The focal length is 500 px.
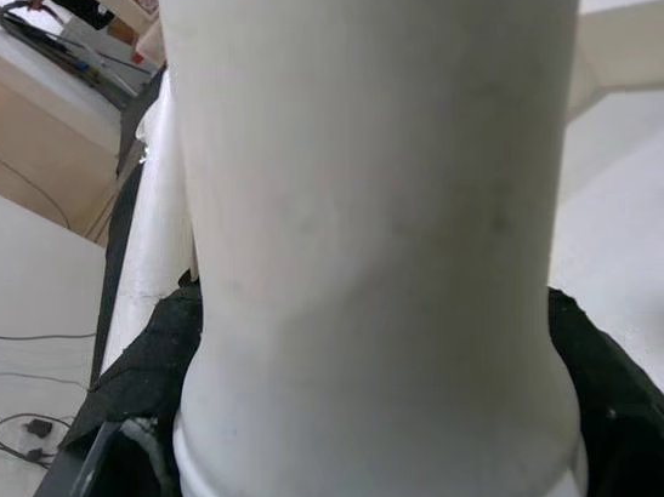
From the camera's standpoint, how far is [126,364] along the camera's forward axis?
68 millimetres

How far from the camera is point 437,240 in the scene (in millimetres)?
54

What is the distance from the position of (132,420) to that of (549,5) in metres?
0.065

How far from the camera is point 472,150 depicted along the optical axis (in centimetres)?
5.1

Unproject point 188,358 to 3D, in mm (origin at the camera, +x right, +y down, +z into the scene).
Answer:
(-20, 16, 70)

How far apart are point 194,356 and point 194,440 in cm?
1.1

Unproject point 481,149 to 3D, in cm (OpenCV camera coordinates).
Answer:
(1.5, -1.0, 5.1)

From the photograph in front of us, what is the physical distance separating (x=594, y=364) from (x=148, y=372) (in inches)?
2.39

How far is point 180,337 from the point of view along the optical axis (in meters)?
0.072

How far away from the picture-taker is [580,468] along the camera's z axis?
0.063 metres

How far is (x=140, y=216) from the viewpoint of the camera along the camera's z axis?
0.932 feet

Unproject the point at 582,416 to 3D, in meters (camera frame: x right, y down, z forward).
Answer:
(0.033, 0.022, 0.067)

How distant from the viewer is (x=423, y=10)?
0.046 metres

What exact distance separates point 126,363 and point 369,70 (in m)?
0.050

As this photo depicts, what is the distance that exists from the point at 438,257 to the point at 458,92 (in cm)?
1.7

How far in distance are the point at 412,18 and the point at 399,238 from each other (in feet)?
0.071

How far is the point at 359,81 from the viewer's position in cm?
4.8

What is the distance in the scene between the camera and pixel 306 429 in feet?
0.180
